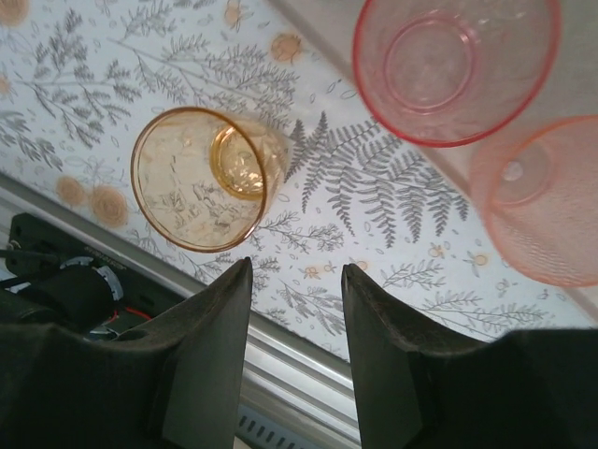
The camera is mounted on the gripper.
[INFO] depth at point <556, 48> (cm): 22.2
[INFO] Euclidean point <435, 380>–point <457, 286> (cm): 25.8
[INFO] viewer distance to point <376, 245> (cm): 28.9
[INFO] farther item, point <457, 286> vs point <520, 88>: point <457, 286>
[INFO] nearer to lens (point <469, 174> / point <435, 380>): point <435, 380>
[INFO] measured depth of point <391, 171> (cm): 26.9
[INFO] est. distance point <391, 171> to point <376, 245> (cm): 5.9
